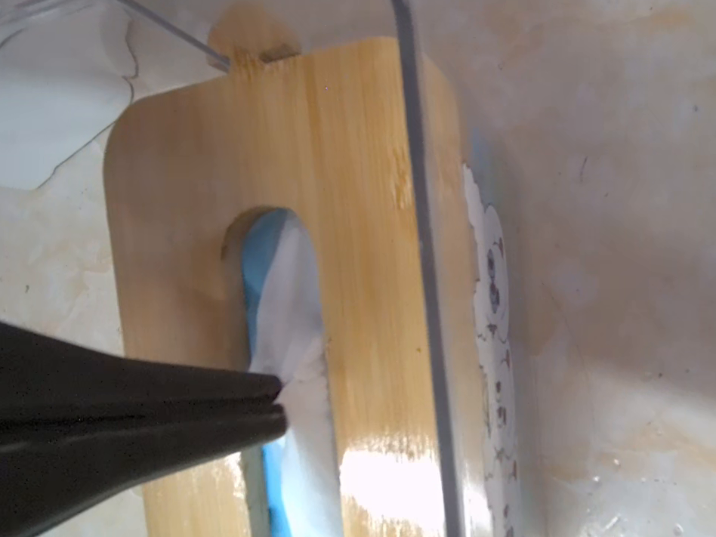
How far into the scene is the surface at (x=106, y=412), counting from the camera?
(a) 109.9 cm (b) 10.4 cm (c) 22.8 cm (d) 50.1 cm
b
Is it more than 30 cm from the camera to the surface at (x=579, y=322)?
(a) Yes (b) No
b
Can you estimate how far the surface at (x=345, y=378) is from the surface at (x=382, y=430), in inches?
0.6 in.
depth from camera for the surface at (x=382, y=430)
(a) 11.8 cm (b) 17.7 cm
a
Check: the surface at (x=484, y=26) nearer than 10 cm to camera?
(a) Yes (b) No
b
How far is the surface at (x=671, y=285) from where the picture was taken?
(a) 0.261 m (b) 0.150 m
b
